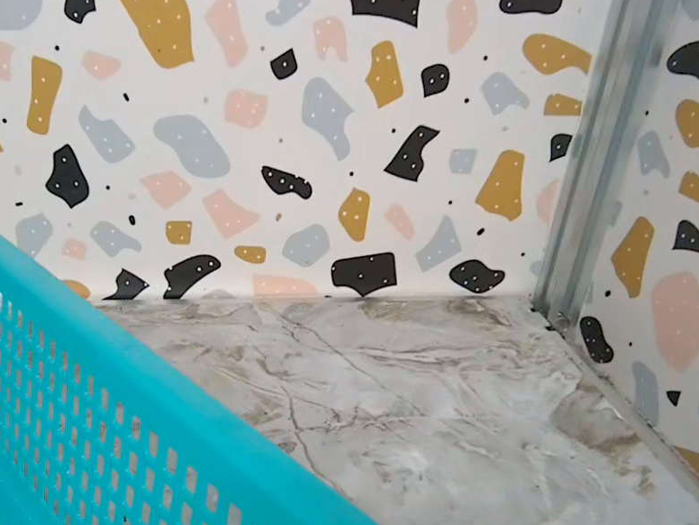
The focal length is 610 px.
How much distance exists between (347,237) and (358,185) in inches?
1.64

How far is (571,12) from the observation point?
1.620ft

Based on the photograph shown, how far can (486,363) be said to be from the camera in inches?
16.88

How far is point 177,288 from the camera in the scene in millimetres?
503

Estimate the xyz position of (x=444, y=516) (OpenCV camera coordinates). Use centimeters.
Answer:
(4.6, 11.9, 29.8)

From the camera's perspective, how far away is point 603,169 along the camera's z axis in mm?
516

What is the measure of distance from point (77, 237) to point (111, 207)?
38mm

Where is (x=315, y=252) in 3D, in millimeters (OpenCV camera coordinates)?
(-32, -5, 518)

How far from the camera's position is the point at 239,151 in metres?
0.48

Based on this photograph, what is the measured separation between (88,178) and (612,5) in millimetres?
403

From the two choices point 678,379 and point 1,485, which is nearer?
point 1,485

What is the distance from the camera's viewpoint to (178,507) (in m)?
0.18

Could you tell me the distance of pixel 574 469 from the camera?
343mm

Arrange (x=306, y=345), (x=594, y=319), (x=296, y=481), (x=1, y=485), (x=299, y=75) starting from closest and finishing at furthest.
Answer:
(x=296, y=481), (x=1, y=485), (x=306, y=345), (x=299, y=75), (x=594, y=319)

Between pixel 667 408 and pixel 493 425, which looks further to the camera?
pixel 667 408

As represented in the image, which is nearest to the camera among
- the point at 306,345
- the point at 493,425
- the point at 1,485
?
the point at 1,485

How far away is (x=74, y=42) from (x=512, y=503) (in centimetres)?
39.5

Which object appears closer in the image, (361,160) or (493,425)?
(493,425)

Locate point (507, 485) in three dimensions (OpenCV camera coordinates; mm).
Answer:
(81, 112, 324)

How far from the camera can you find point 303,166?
0.49m

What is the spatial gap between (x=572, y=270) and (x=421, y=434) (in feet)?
0.84

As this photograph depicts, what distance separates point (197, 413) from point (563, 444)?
257 mm

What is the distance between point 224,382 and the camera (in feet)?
1.22
